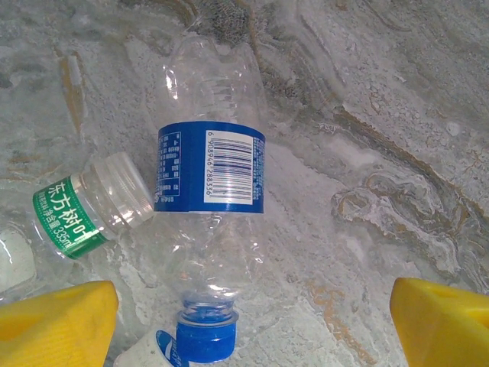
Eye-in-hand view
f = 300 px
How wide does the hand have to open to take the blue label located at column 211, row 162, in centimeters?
5.2

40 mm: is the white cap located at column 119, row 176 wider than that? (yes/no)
no

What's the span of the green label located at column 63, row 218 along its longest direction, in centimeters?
3.7

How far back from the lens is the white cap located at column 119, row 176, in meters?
0.150

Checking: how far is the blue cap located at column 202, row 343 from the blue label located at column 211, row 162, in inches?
3.4

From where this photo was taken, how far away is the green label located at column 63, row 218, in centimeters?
13.9

